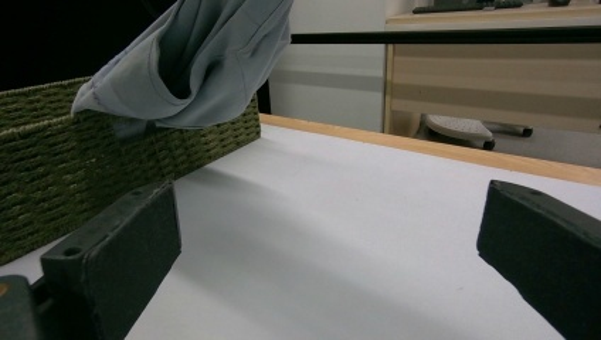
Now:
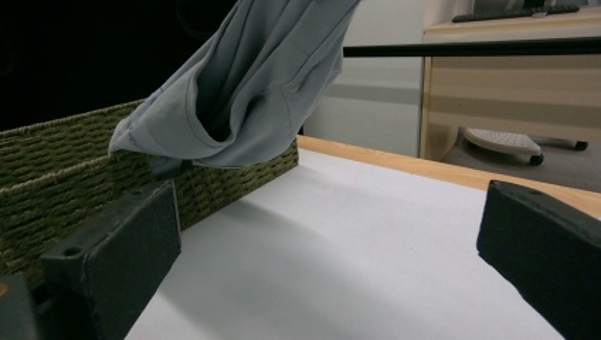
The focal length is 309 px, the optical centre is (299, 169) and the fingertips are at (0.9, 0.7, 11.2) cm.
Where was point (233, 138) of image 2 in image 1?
[193, 96]
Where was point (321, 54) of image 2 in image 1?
[270, 25]
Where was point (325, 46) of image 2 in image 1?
[273, 17]
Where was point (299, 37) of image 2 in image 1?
[251, 8]
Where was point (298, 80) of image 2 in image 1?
[250, 46]
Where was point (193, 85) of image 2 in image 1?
[156, 47]
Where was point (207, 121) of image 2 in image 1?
[169, 81]
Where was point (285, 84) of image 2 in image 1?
[239, 50]
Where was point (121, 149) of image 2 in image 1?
[84, 109]
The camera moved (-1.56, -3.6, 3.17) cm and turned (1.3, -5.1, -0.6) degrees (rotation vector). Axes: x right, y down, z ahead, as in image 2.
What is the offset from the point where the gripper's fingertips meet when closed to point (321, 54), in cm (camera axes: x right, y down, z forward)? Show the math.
Same point in image 1: (270, 25)
Lens distortion: small
Without the rotation = (270, 25) rotated by (-1.3, 5.1, 0.6) degrees = (299, 34)
Shift in x = 299 − 321 = -22 px
Pixels from centre = 299 − 299 = 0 px
Depth = (focal length × move right − pixels from centre × move ahead) ÷ shift = (309 × (-1.56) − 0 × 3.17) ÷ (-22) = (-482.04 − 0) ÷ (-22) = -482.04 ÷ (-22) = 21.9 cm
Right of the camera = (x − centre x) × depth ÷ focal length = (321 − 299) × 21.9 ÷ 309 = 1.6 cm
Down from the camera = (y − centre y) × depth ÷ focal length = (54 − 169) × 21.9 ÷ 309 = -8.2 cm
From the fingertips = (right, down, depth) − fingertips = (1.6, -8.2, 21.9) − (0.9, 0.7, 11.2) = (0.7, -8.9, 10.7) cm
If I closed now, would that point be between the fingertips? no
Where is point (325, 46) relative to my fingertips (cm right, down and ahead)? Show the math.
Same point in image 1: (273, 17)
Lens distortion: small
Without the rotation = (273, 17) rotated by (-1.3, 5.1, 0.6) degrees = (302, 26)
Shift in x = 302 − 325 = -23 px
Pixels from centre = 302 − 299 = 3 px
Depth = (focal length × move right − pixels from centre × move ahead) ÷ shift = (309 × (-1.56) − 3 × 3.17) ÷ (-23) = (-482.04 − 9.51) ÷ (-23) = -491.55 ÷ (-23) = 21.4 cm
Right of the camera = (x − centre x) × depth ÷ focal length = (325 − 299) × 21.4 ÷ 309 = 1.8 cm
Down from the camera = (y − centre y) × depth ÷ focal length = (46 − 169) × 21.4 ÷ 309 = -8.5 cm
From the fingertips = (right, down, depth) − fingertips = (1.8, -8.5, 21.4) − (0.9, 0.7, 11.2) = (0.9, -9.2, 10.2) cm
If I closed now, would that point be between the fingertips? no
